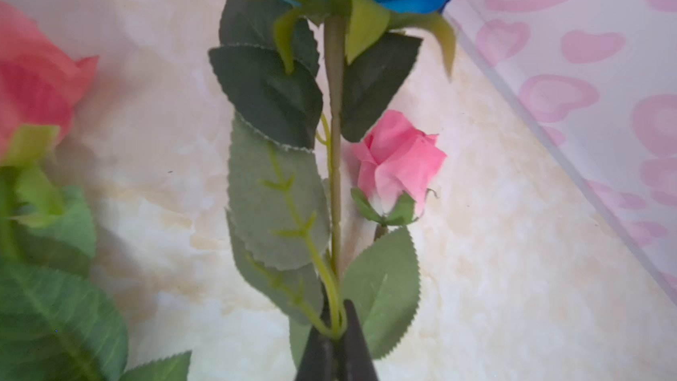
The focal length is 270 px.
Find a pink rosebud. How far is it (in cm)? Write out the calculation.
Pixel: (398, 155)
Opposite edges: (372, 203), (419, 130)
Span in pixels = sqrt((419 - 372)^2 + (203 - 130)^2) = 87 px
True span ≈ 4.7 cm
Distance = focal length * true span / span in pixels = 270 * 4.7 / 87 = 14.6 cm
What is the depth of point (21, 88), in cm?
9.3
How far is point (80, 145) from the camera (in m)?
0.126
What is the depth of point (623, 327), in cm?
29.0
